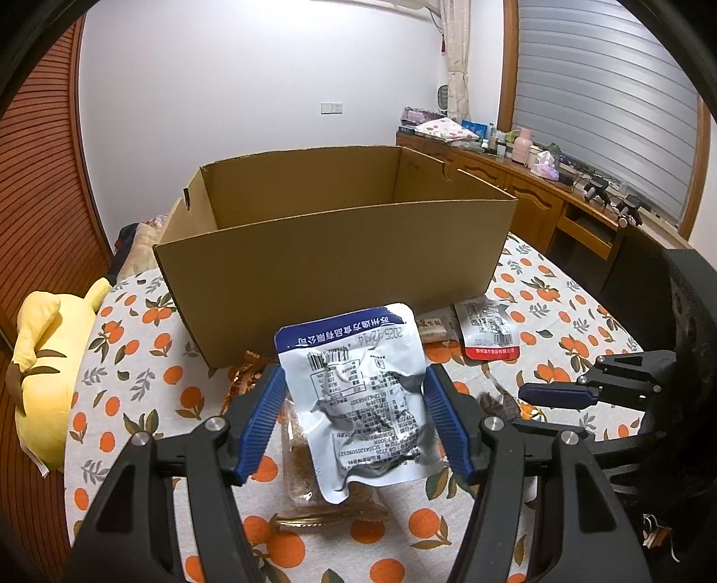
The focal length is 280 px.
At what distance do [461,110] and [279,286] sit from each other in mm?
2163

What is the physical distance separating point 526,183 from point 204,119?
200.3 cm

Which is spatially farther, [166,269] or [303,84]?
[303,84]

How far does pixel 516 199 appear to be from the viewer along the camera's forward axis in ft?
0.717

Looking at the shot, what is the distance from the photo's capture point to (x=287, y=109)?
61.76 inches

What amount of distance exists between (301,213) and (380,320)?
0.304m

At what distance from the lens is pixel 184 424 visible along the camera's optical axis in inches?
6.48

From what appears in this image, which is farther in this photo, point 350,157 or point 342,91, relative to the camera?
point 342,91

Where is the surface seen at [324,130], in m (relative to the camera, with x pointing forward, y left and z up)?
(1.778, 0.244, 1.252)

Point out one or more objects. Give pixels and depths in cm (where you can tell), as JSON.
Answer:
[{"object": "wooden sideboard", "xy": [538, 197], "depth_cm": 109.6}, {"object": "silver-and-blue snack pouch", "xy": [359, 395], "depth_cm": 11.0}, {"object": "open cardboard box", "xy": [332, 265], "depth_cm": 18.6}, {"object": "yellow plush toy", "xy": [41, 372]}]

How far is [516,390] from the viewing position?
20.1 cm

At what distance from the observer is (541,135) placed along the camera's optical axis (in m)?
1.274

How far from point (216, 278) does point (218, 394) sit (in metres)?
0.097

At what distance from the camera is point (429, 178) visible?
337 millimetres

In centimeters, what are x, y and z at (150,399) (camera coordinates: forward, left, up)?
(17.4, 17.5, -8.6)

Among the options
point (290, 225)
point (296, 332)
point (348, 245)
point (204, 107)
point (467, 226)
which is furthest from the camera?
point (204, 107)

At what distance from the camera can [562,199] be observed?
0.972 m

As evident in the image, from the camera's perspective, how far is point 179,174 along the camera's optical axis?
1.499m
